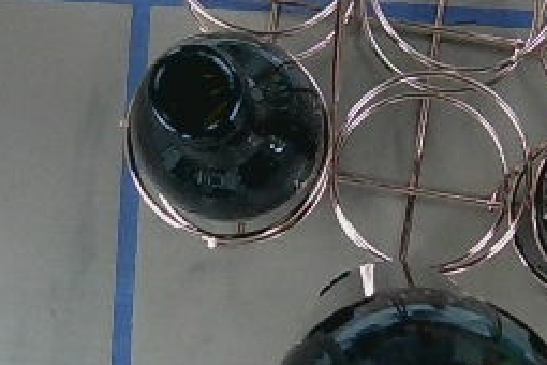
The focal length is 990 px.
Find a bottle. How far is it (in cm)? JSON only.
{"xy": [228, 119], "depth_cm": 27.8}
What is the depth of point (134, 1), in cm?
52.5
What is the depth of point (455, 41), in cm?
53.4
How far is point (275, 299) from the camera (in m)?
0.525
